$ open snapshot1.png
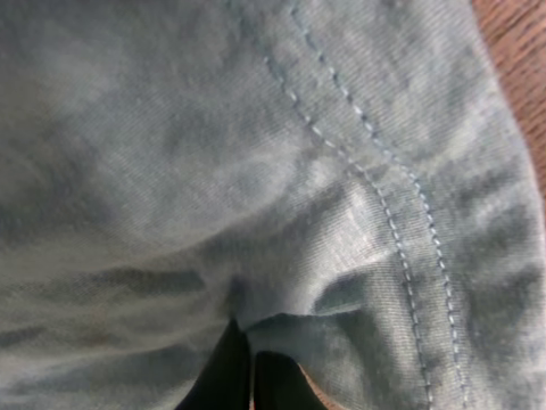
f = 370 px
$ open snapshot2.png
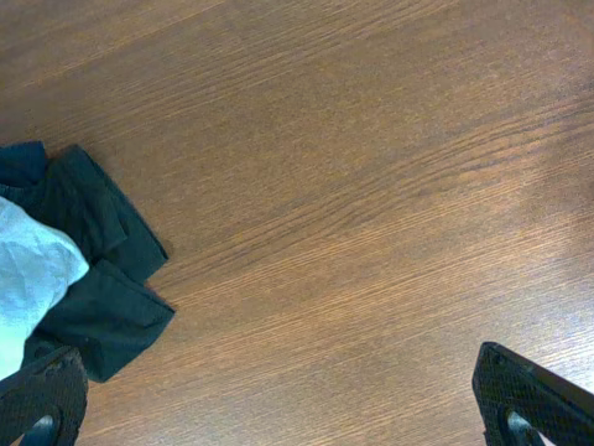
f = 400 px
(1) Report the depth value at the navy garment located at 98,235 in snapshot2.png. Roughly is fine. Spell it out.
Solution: Thirty-nine centimetres.
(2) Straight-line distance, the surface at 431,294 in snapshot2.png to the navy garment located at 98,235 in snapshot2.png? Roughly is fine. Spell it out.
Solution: Thirty-two centimetres.
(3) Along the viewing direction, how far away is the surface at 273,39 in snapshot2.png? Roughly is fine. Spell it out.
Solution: Forty-one centimetres.
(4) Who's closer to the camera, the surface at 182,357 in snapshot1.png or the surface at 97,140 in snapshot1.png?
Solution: The surface at 97,140 in snapshot1.png.
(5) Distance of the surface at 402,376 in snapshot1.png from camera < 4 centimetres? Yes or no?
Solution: No.
